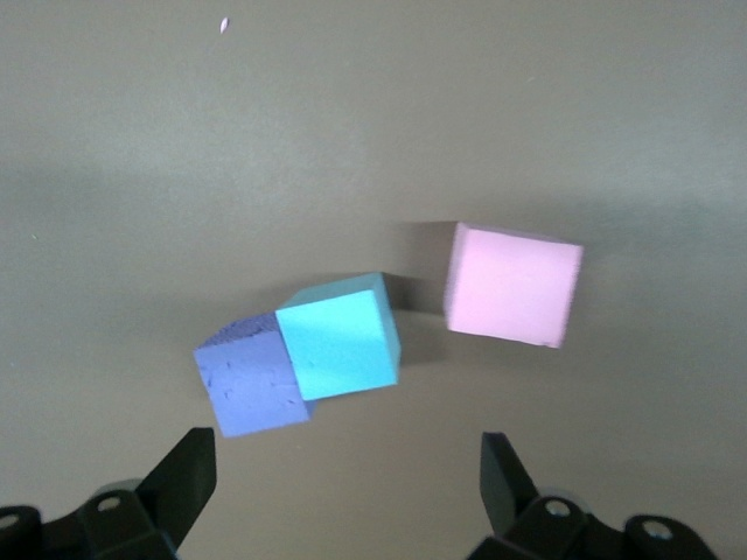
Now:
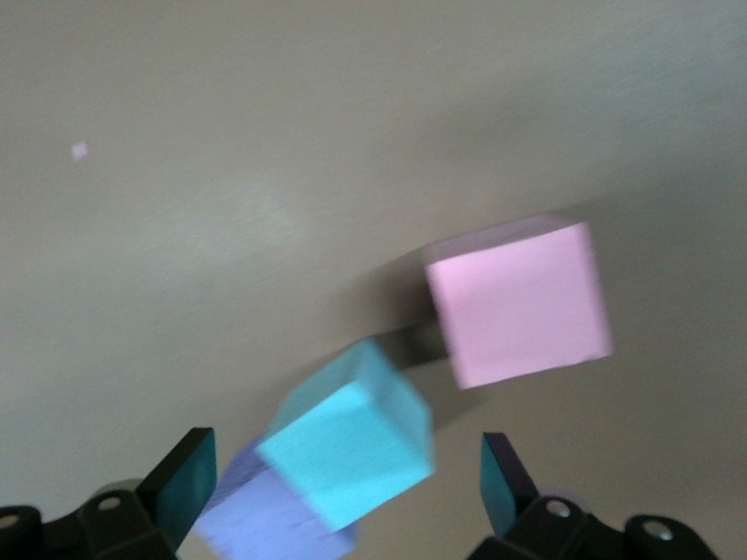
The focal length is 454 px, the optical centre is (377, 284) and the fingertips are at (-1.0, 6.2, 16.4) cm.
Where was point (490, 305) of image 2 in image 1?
[493, 277]
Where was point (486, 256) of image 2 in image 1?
[507, 240]
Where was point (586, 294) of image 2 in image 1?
[564, 297]
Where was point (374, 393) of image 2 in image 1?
[378, 307]
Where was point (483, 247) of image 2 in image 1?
[507, 234]
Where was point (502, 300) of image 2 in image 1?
[503, 276]
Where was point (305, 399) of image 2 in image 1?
[319, 294]
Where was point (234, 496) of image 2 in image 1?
[236, 342]
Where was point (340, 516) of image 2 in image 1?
[311, 390]
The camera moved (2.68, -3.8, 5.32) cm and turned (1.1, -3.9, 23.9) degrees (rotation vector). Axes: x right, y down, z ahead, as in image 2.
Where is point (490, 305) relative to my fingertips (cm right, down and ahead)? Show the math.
In image 1: (493, 277)
Lens distortion: small
Corrected for the turn = (493, 277) rotated by (-1.1, 3.9, -23.9) degrees = (514, 232)
Disparity in y = 232 - 305 = -73 px
Pixels from centre = 232 - 284 = -52 px
Depth = (focal length · move down - pixels from centre · move ahead) / disparity = (454 · (-3.8) - (-52) · 5.32) / (-73) = (-1725.2 - (-276.64)) / (-73) = -1448.56 / (-73) = 19.8 cm
Right of the camera = (x - centre x) · depth / focal length = (490 - 377) · 19.8 / 454 = 4.9 cm
Down from the camera = (y - centre y) · depth / focal length = (305 - 284) · 19.8 / 454 = 0.9 cm
From the fingertips = (right, down, depth) - fingertips = (4.9, 0.9, 19.8) - (-1.0, 6.2, 16.4) = (5.9, -5.3, 3.4) cm
Between the fingers? no
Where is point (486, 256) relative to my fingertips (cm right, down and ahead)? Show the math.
In image 1: (507, 240)
Lens distortion: small
Corrected for the turn = (507, 240) rotated by (-1.1, 3.9, -23.9) degrees = (512, 192)
Disparity in y = 192 - 256 = -64 px
Pixels from centre = 192 - 284 = -92 px
Depth = (focal length · move down - pixels from centre · move ahead) / disparity = (454 · (-3.8) - (-92) · 5.32) / (-64) = (-1725.2 - (-489.44)) / (-64) = -1235.76 / (-64) = 19.3 cm
Right of the camera = (x - centre x) · depth / focal length = (486 - 377) · 19.3 / 454 = 4.6 cm
Down from the camera = (y - centre y) · depth / focal length = (256 - 284) · 19.3 / 454 = -1.2 cm
From the fingertips = (right, down, depth) - fingertips = (4.6, -1.2, 19.3) - (-1.0, 6.2, 16.4) = (5.6, -7.4, 2.9) cm
Between the fingers? no
